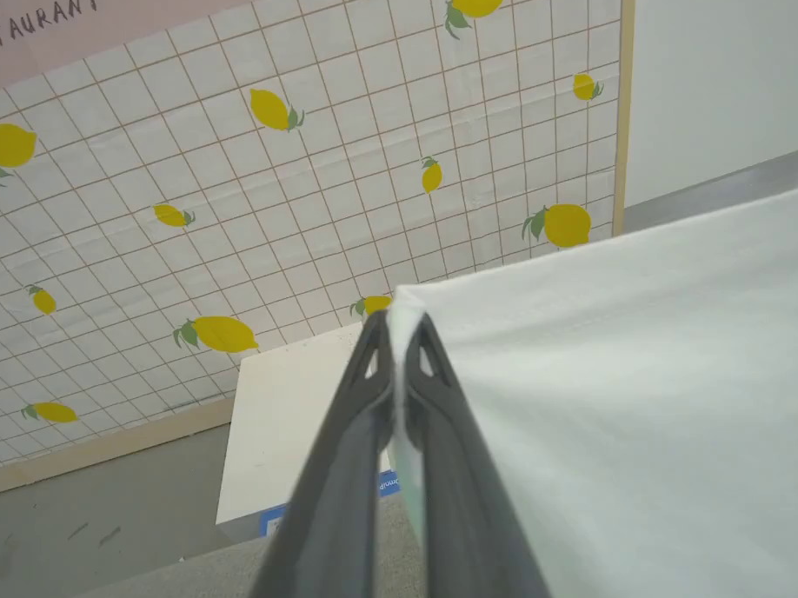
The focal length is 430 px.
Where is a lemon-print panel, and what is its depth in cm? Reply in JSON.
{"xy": [218, 214], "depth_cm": 59.0}
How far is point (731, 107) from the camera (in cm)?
81.9
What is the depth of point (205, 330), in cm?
69.2
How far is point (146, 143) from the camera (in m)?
0.524
